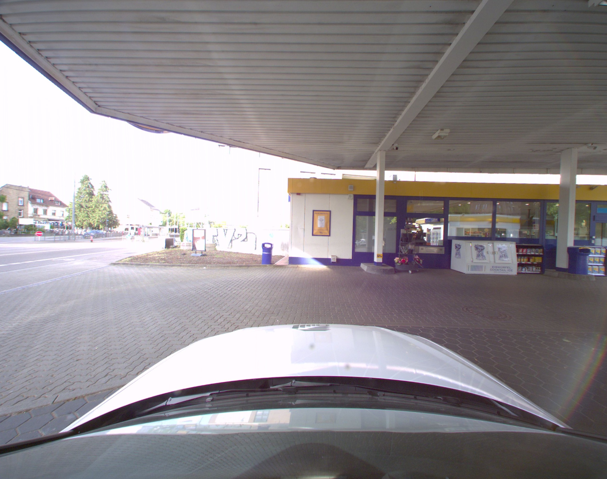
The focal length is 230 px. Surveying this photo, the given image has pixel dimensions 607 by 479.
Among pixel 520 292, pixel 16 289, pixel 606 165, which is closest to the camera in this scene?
pixel 520 292

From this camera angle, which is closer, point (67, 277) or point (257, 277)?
point (257, 277)

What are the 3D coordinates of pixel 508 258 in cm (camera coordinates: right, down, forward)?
(727, 71, 821)

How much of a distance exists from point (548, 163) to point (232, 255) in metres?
16.3

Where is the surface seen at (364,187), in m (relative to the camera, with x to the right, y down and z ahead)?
(2.29, -2.02, 9.22)

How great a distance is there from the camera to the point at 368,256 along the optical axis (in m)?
9.35

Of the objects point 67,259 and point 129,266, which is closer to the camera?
point 129,266

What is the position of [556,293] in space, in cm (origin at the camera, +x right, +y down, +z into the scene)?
(653, 144, 597)

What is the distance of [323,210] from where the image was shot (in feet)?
30.8

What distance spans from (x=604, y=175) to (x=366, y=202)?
37.2 ft

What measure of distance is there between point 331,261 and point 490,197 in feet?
22.4

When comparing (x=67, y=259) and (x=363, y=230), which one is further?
(x=67, y=259)

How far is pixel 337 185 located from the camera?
364 inches

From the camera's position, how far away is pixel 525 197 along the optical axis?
899 cm

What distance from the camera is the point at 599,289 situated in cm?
639

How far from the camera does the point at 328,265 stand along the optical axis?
30.8 ft

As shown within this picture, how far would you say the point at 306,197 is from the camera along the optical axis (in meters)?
9.41

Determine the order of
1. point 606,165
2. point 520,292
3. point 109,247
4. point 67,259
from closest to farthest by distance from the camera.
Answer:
point 520,292, point 606,165, point 67,259, point 109,247

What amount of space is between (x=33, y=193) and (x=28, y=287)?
93.4 meters

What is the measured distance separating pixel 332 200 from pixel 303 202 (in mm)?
1223

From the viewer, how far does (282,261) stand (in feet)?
33.8

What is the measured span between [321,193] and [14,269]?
13849mm

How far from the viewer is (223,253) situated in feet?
51.2
